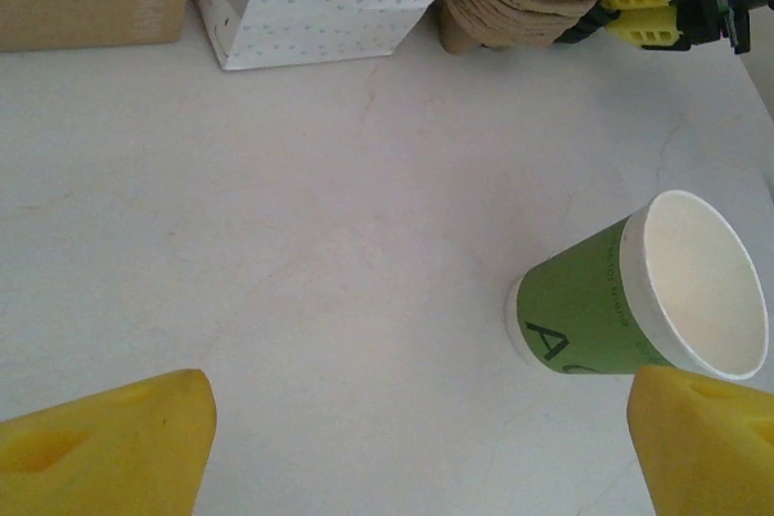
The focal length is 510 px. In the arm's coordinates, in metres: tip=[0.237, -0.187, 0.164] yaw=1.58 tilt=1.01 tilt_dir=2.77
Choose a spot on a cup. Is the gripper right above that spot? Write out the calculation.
Cup: pixel (633, 323)
Where the gripper would land: (237, 428)
Offset right in the image ≈ 0.139 m
Offset up in the image ≈ 0.040 m
Image right, in the arm's axes = (cos(yaw), sin(yaw)) = (cos(1.58), sin(1.58)) = (-0.009, 1.000)
Image up, in the arm's axes = (-sin(yaw), cos(yaw)) = (-1.000, -0.009)
Move = offset right * image right + offset up * image up = 0.139 * (-0.009, 1.000) + 0.040 * (-1.000, -0.009) = (-0.041, 0.139) m
Goal = tip + move = (0.237, -0.187) + (-0.041, 0.139) = (0.196, -0.048) m
Length of the move = sqrt((-0.041)^2 + 0.139^2) = 0.145 m
Lined up (within 0.02 m)? 0.145 >= 0.02, so no
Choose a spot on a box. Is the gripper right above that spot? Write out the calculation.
Box: pixel (58, 4)
Where the gripper would land: (237, 428)
Offset right in the image ≈ -0.102 m
Offset up in the image ≈ 0.153 m
Image right, in the arm's axes = (cos(yaw), sin(yaw)) = (cos(1.58), sin(1.58)) = (-0.009, 1.000)
Image up, in the arm's axes = (-sin(yaw), cos(yaw)) = (-1.000, -0.009)
Move = offset right * image right + offset up * image up = -0.102 * (-0.009, 1.000) + 0.153 * (-1.000, -0.009) = (-0.152, -0.103) m
Goal = tip + move = (0.237, -0.187) + (-0.152, -0.103) = (0.085, -0.290) m
Length of the move = sqrt((-0.152)^2 + (-0.103)^2) = 0.184 m
Lined up (within 0.02 m)? 0.184 >= 0.02, so no
